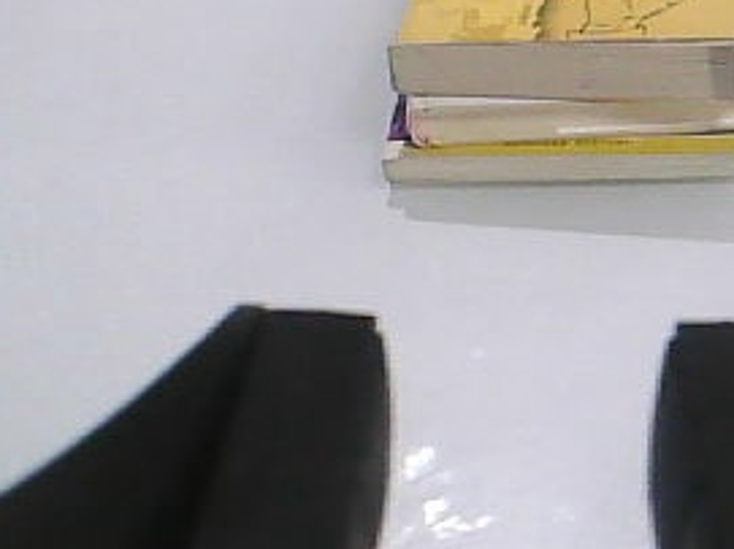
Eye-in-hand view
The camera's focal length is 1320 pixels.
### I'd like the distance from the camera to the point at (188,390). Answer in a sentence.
From the lens, the point at (188,390) is about 10.4 cm away.

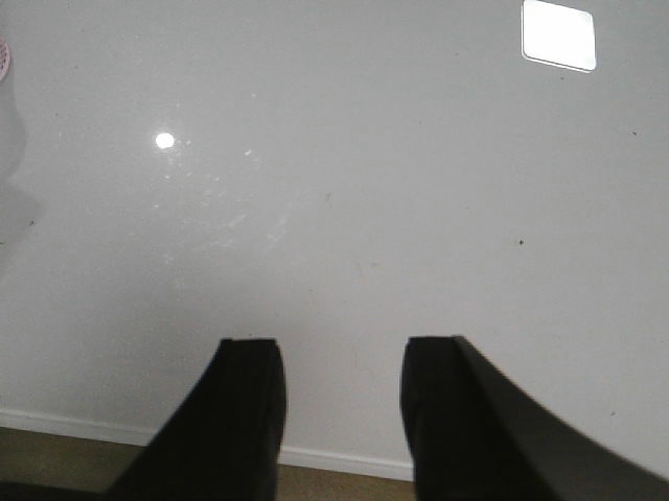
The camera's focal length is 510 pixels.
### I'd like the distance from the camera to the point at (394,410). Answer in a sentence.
From the lens, the point at (394,410) is about 33.2 cm away.

